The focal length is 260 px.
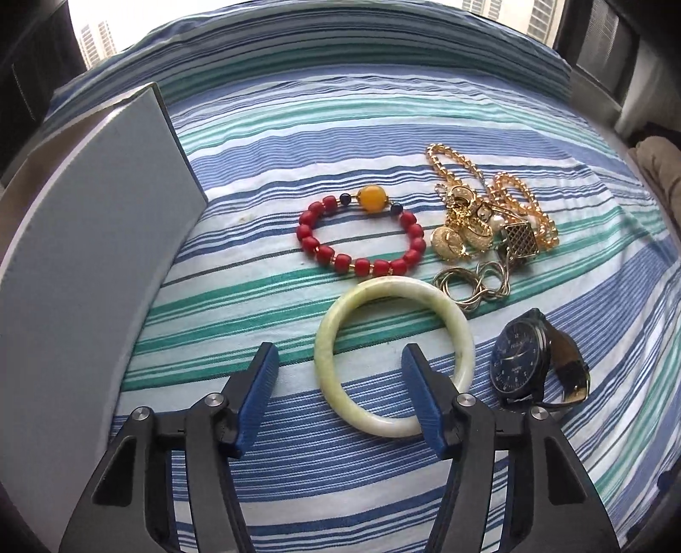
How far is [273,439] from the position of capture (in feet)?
0.348

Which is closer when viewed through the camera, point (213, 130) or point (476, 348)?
point (476, 348)

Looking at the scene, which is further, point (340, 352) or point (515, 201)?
point (515, 201)

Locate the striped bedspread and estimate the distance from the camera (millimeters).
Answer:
(264, 264), 147 millimeters

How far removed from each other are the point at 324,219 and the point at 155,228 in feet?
0.347

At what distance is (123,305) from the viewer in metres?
0.111

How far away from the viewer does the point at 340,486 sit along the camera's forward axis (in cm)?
9.6

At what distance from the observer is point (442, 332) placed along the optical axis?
129 millimetres

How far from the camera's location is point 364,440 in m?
0.107

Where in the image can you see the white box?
(85,238)

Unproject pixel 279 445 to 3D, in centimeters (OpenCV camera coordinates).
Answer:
(-2.8, 7.8, 10.5)

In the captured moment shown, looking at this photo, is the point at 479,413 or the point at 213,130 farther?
the point at 213,130

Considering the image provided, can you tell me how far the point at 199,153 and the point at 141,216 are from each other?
0.127 meters

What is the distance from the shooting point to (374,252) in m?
0.150

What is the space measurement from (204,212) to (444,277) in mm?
166

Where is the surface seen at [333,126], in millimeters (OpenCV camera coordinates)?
(-5, -143, 212)

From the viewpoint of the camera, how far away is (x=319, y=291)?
0.459 ft

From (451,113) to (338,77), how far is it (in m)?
0.157

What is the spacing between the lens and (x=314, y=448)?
0.343 ft
